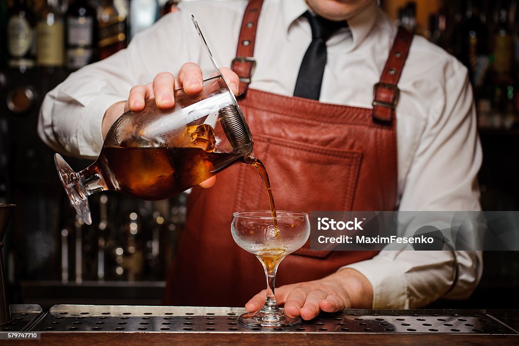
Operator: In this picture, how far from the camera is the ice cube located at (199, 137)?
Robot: Around 100.5 centimetres
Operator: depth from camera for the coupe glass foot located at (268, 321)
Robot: Around 105.6 centimetres
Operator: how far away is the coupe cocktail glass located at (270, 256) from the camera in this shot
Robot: Around 108.4 centimetres
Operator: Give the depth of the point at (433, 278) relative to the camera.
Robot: Around 136.2 centimetres
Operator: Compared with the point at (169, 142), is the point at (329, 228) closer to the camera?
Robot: No
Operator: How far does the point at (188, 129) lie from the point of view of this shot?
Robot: Around 99.9 centimetres
